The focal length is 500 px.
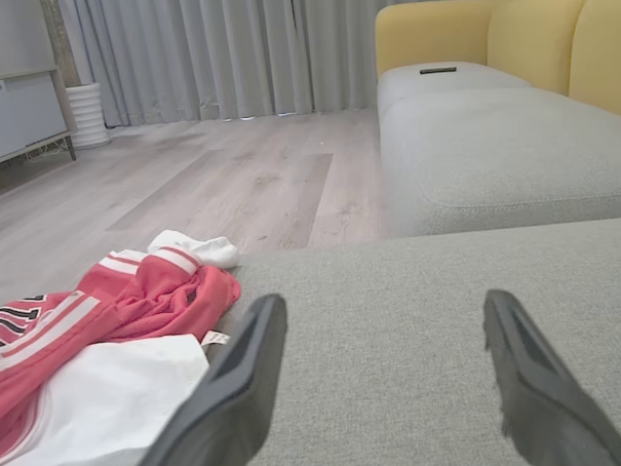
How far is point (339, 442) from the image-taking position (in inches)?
10.39

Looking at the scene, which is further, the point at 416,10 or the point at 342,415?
the point at 416,10

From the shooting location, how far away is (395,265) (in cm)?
45.2

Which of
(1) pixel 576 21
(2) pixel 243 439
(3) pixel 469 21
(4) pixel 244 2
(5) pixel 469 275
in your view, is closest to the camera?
(2) pixel 243 439

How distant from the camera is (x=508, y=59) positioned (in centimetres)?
228.6

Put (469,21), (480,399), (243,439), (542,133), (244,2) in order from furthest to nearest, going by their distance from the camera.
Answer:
(244,2), (469,21), (542,133), (480,399), (243,439)

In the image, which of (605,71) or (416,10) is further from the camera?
(416,10)

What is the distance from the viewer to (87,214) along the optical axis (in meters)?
2.077

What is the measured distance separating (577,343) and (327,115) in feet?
11.644

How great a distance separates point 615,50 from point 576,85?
27.9 centimetres

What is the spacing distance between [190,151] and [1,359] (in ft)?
9.144

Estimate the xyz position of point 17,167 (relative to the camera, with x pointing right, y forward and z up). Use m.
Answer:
(-1.624, 3.050, 0.360)

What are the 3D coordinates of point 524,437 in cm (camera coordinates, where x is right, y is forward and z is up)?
(3.5, 7.6, -3.3)

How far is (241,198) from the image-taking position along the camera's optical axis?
6.648 ft

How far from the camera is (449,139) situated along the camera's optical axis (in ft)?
3.192

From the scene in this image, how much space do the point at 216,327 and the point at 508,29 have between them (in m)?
2.384

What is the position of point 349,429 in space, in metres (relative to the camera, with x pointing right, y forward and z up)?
(0.022, 0.272, -0.109)

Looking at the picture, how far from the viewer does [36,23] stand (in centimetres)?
344.4

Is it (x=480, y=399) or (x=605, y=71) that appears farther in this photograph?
(x=605, y=71)

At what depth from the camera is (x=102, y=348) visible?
0.310m

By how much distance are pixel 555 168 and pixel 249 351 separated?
76.9 cm

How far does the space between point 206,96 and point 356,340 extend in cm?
393.3

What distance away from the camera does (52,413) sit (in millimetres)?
289
